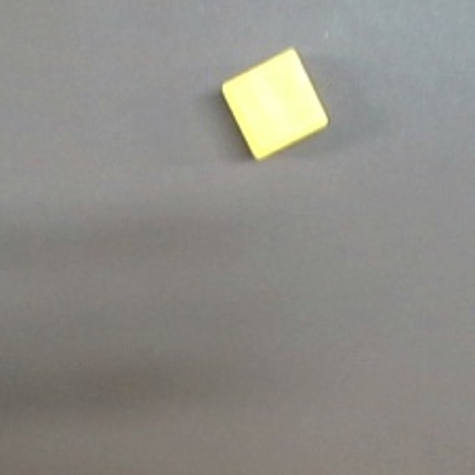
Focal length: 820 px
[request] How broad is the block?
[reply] 5.1 centimeters
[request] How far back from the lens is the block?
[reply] 49.9 centimeters
